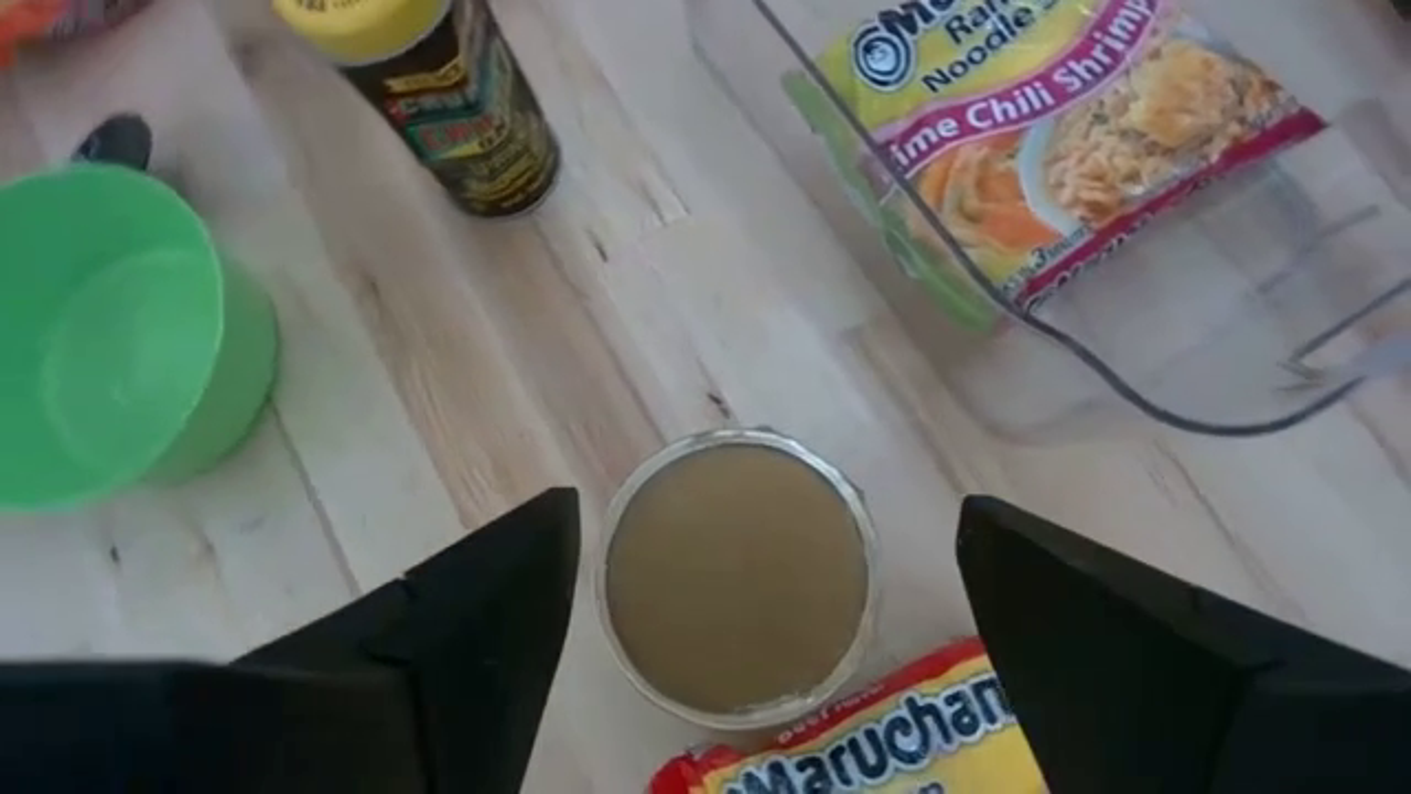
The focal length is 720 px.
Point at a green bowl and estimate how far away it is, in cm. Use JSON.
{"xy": [122, 331], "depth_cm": 28.2}
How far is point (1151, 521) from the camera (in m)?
0.247
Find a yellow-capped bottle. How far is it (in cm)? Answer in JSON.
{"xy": [431, 100], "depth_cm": 21.0}
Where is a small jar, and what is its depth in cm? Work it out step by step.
Position in the image: (739, 578)
Edge pixels: (736, 428), (736, 733)
Size in pixels = 733 - 428 = 305 px
Physical size ≈ 6.0 cm
Depth = focal length · physical size / size in pixels = 720 · 6.0 / 305 = 14.2 cm
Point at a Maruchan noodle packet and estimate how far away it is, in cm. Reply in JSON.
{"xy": [885, 739], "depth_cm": 19.3}
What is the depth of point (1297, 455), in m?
0.248
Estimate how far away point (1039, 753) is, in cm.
8.6
